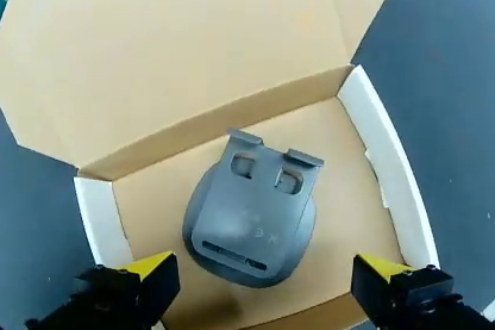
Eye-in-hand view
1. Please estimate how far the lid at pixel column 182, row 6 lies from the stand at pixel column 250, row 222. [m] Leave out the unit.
0.124
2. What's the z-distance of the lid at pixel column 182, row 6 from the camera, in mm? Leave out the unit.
103
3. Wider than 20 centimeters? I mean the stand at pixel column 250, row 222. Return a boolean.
False
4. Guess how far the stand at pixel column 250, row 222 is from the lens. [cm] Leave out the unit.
14.3
